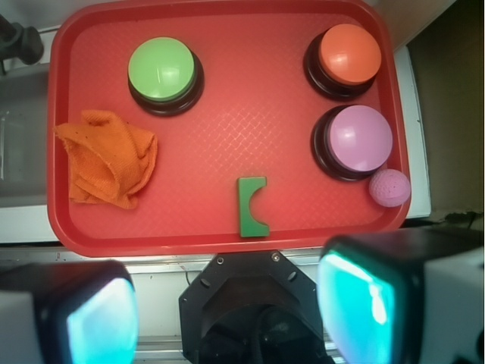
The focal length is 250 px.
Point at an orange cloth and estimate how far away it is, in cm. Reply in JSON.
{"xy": [107, 159], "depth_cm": 22.2}
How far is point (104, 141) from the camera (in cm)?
25.0
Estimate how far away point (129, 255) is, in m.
0.27
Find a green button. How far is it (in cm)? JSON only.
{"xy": [163, 70], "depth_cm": 25.6}
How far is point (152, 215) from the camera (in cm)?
28.3
